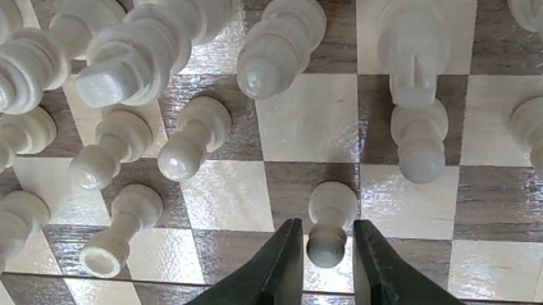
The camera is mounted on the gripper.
Input: How far from the tips of my gripper is the pale pawn at [24, 133]? Answer in cm. Digits only.
Output: 9.7
